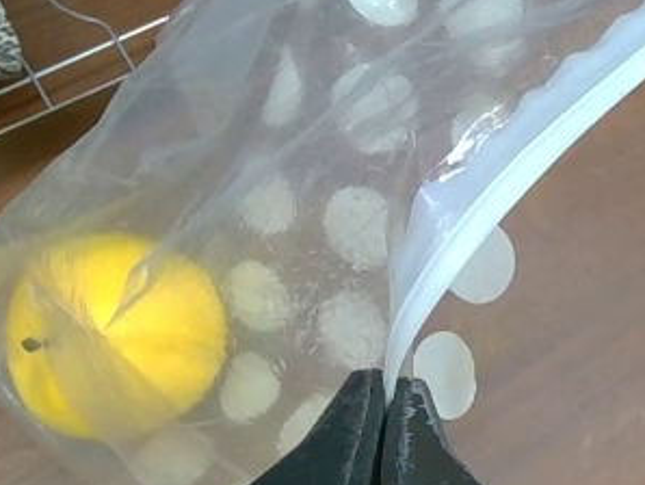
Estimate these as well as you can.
What's the z-distance of the surface at [353, 403] from the camera (centimetres)? Answer: 13.1 cm
What's the z-distance of the surface at [407, 384] from the camera (centimetres)? Answer: 14.0 cm
What's the z-distance of the surface at [68, 79] from the camera (centimetres)? Answer: 42.3 cm
